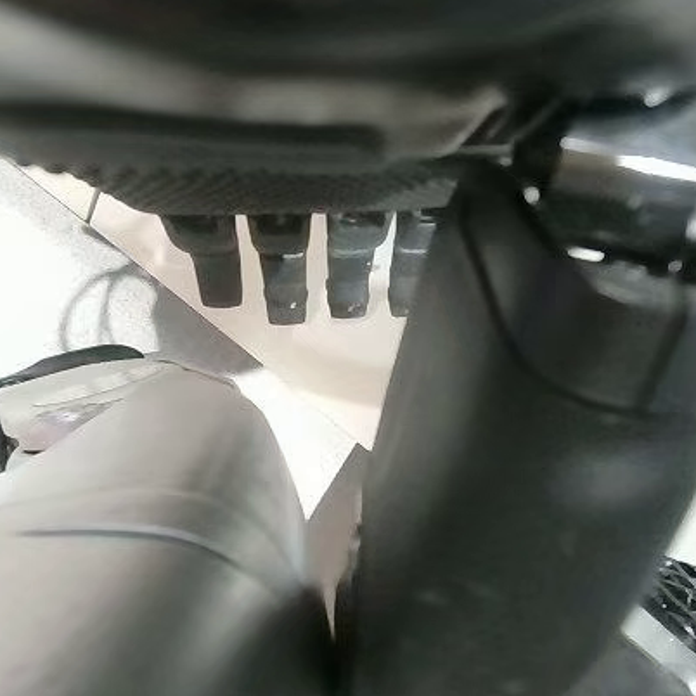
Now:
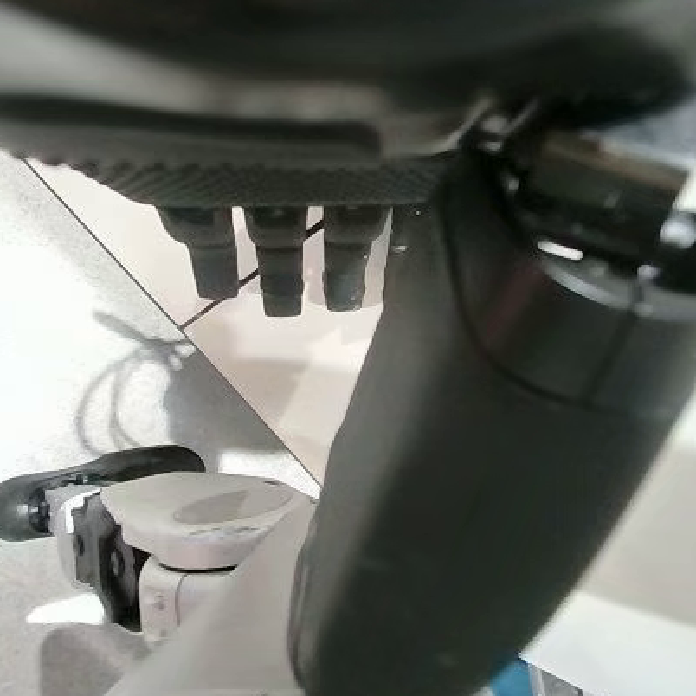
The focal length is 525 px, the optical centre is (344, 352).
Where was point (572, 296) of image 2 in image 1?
on the gripper
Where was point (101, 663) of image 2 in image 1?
hidden
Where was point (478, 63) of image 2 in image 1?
on the gripper
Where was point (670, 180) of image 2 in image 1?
on the gripper
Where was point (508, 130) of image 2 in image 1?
on the gripper
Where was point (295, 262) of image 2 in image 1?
on the gripper
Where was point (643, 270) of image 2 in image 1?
on the gripper
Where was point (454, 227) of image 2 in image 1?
on the gripper
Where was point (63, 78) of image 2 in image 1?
on the gripper
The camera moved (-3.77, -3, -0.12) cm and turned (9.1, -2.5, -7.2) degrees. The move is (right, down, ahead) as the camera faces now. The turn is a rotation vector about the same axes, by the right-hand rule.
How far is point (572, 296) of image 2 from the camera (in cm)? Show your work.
In image 1: it moves with the camera, so can't triangulate
Estimated depth ≈ 4.5 cm
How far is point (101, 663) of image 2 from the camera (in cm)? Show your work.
In image 1: hidden, so can't triangulate
Estimated depth ≈ 59.3 cm
